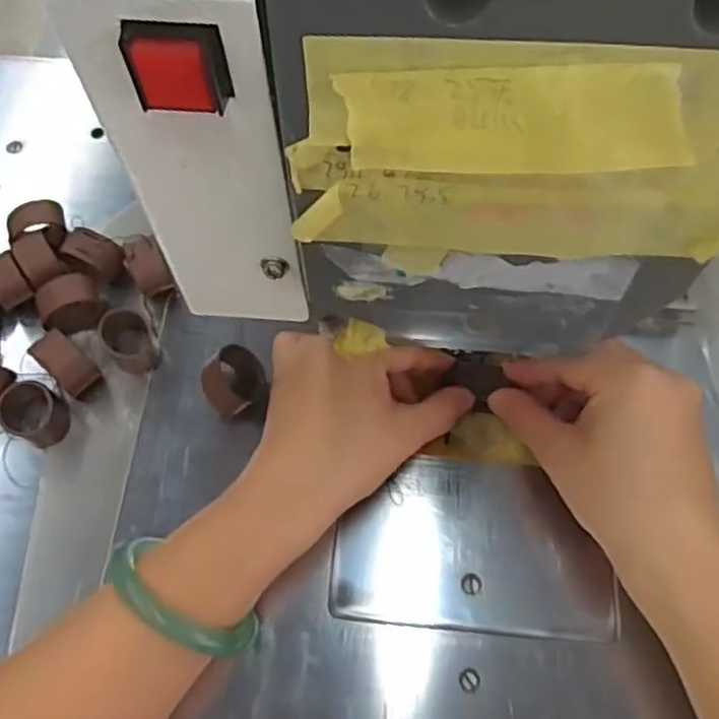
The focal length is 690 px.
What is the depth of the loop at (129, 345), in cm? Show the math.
Endpoints: (112, 309), (143, 374)
Actual size ≈ 3.9 cm
Size in the image = √((143 - 112)² + (374 - 309)²) = 72 px
Distance = focal length · actual size / size in the image = 690 · 3.9 / 72 = 37.4 cm
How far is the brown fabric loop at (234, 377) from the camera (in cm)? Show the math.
Endpoints: (222, 347), (245, 411)
Actual size ≈ 3.4 cm
Size in the image = √((245 - 222)² + (411 - 347)²) = 68 px
Distance = focal length · actual size / size in the image = 690 · 3.4 / 68 = 34.5 cm
